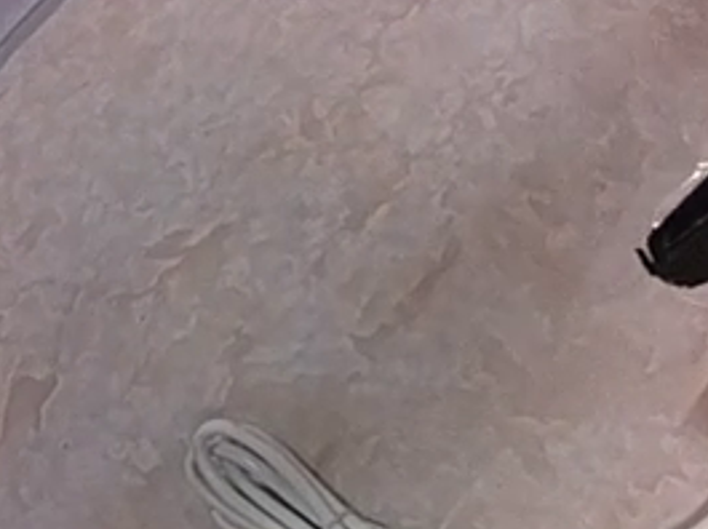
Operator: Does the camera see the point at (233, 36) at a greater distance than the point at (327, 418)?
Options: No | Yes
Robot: Yes
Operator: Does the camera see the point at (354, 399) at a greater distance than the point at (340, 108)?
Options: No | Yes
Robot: No
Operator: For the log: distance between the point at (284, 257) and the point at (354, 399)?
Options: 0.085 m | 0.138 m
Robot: 0.085 m
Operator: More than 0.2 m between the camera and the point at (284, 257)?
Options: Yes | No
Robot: Yes
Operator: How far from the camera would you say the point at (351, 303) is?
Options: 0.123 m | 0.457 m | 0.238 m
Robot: 0.457 m
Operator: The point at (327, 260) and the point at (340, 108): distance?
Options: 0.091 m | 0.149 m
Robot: 0.091 m
